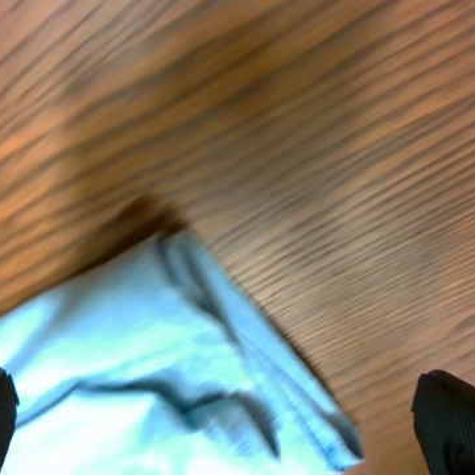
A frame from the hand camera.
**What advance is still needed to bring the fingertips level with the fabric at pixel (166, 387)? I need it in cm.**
7.8

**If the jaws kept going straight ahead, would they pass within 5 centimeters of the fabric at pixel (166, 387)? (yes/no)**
no

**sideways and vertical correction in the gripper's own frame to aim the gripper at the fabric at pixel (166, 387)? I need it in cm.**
left 2.2, down 7.4

